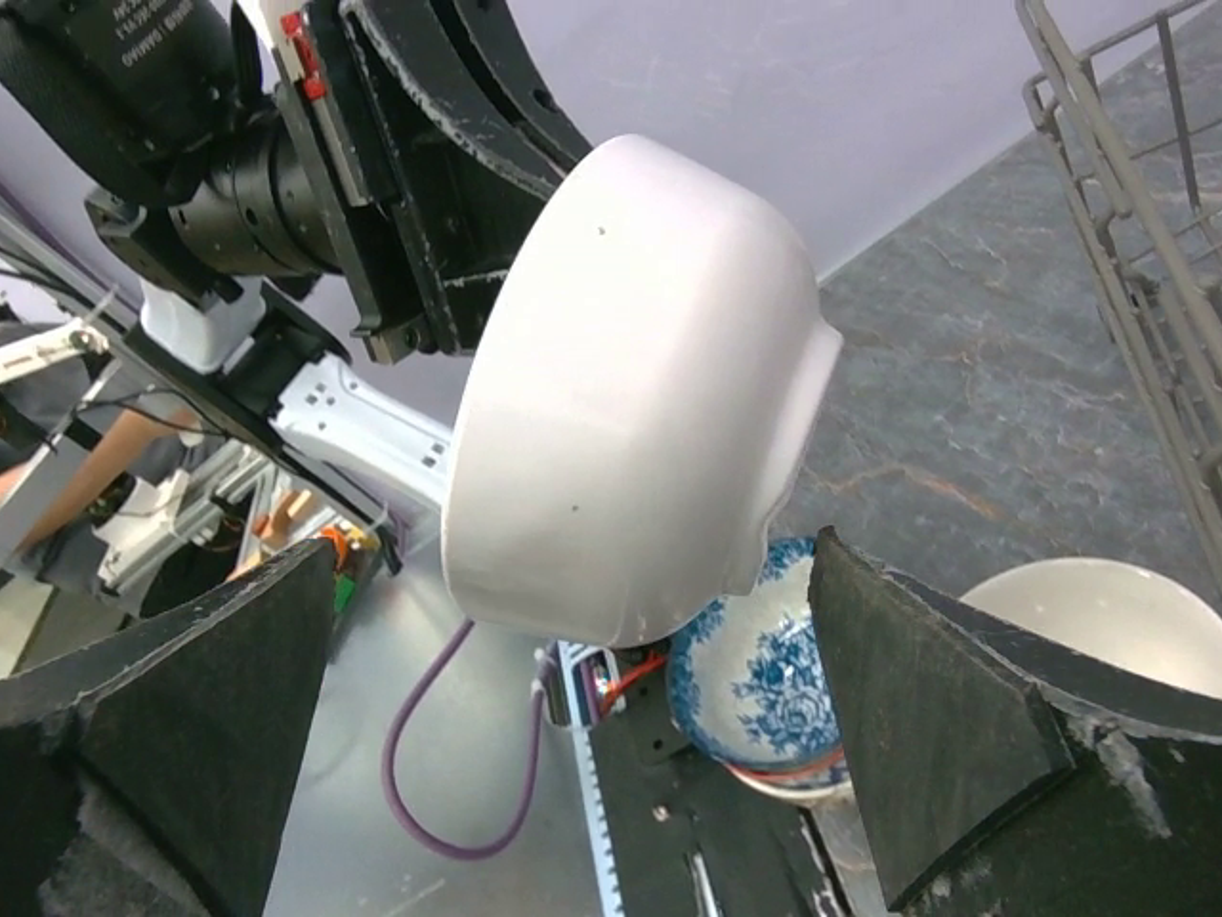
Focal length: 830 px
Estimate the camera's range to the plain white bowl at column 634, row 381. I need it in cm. Approximately 13.0cm.
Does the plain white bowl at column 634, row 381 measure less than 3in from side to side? yes
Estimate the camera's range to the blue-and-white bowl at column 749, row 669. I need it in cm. Looks like 43.0cm.
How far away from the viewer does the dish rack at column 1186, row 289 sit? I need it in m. I'd estimate 0.197m.
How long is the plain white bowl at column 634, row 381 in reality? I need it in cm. Looks like 8.9cm.
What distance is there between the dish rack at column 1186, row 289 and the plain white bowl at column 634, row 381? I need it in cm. That's roughly 15.5cm.
